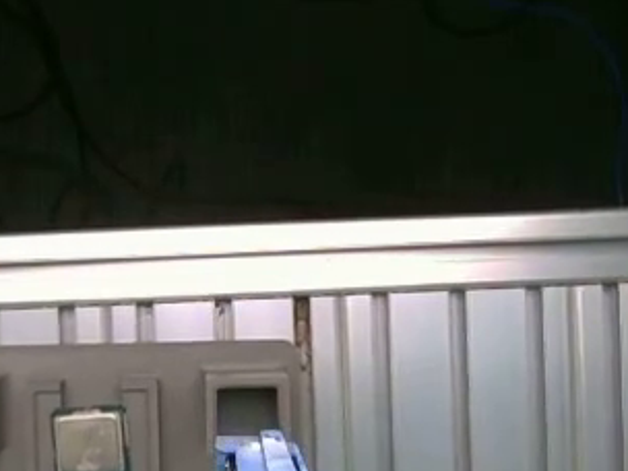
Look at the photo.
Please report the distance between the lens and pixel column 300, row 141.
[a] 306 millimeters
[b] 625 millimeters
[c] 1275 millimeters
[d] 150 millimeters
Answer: [c] 1275 millimeters
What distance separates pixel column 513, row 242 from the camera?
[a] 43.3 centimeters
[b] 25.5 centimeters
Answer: [a] 43.3 centimeters
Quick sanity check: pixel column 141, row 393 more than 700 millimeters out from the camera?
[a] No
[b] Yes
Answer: [a] No
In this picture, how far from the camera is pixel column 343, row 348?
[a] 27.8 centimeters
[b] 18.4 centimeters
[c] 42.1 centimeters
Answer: [c] 42.1 centimeters
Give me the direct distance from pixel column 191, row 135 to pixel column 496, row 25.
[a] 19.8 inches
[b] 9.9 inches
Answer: [a] 19.8 inches
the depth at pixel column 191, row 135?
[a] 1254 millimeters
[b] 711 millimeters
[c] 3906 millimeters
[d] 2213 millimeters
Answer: [a] 1254 millimeters
